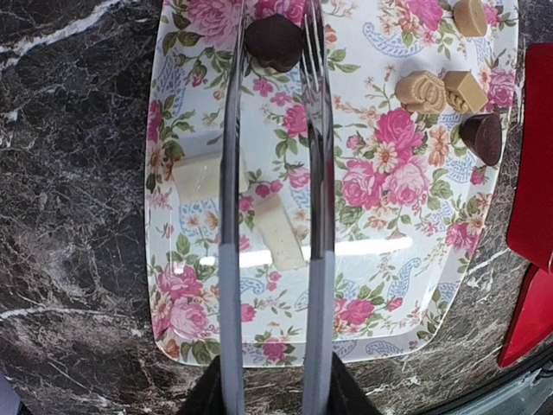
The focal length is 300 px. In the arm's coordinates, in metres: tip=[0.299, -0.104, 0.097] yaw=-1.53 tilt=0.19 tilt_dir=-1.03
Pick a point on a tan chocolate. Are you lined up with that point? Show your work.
Tan chocolate: at (421, 91)
Where the gripper would land: (251, 259)
Offset right in the picture ≈ 0.088 m
Offset up in the picture ≈ 0.094 m
Picture right, in the arm's axes = (cos(yaw), sin(yaw)) = (cos(-1.53), sin(-1.53)) = (0.041, -0.999)
Picture up, in the arm's axes = (-sin(yaw), cos(yaw)) = (0.999, 0.041)
Move = offset right × picture right + offset up × picture up = 0.088 × (0.041, -0.999) + 0.094 × (0.999, 0.041) = (0.098, -0.084) m
New position = tip + move = (0.299, -0.104) + (0.098, -0.084) = (0.397, -0.188) m
Length of the move = √(0.098² + (-0.084)²) = 0.129 m
Lined up (within 0.02 m)? 0.129 ≥ 0.02, so no
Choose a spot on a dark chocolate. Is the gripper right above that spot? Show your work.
Dark chocolate: at (273, 41)
Where the gripper would land: (251, 259)
Offset right in the picture ≈ 0.011 m
Offset up in the picture ≈ 0.111 m
Picture right, in the arm's axes = (cos(yaw), sin(yaw)) = (cos(-1.53), sin(-1.53)) = (0.041, -0.999)
Picture up, in the arm's axes = (-sin(yaw), cos(yaw)) = (0.999, 0.041)
Move = offset right × picture right + offset up × picture up = 0.011 × (0.041, -0.999) + 0.111 × (0.999, 0.041) = (0.111, -0.006) m
New position = tip + move = (0.299, -0.104) + (0.111, -0.006) = (0.410, -0.110) m
Length of the move = √(0.111² + (-0.006)²) = 0.111 m
Lined up (within 0.02 m)? 0.111 ≥ 0.02, so no
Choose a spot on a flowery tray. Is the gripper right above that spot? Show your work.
Flowery tray: at (413, 190)
Where the gripper would land: (251, 259)
Offset right in the picture ≈ 0.100 m
Offset up in the picture ≈ 0.036 m
Picture right, in the arm's axes = (cos(yaw), sin(yaw)) = (cos(-1.53), sin(-1.53)) = (0.041, -0.999)
Picture up, in the arm's axes = (-sin(yaw), cos(yaw)) = (0.999, 0.041)
Move = offset right × picture right + offset up × picture up = 0.100 × (0.041, -0.999) + 0.036 × (0.999, 0.041) = (0.040, -0.098) m
New position = tip + move = (0.299, -0.104) + (0.040, -0.098) = (0.339, -0.202) m
Length of the move = √(0.040² + (-0.098)²) = 0.106 m
Lined up (within 0.02 m)? 0.106 ≥ 0.02, so no
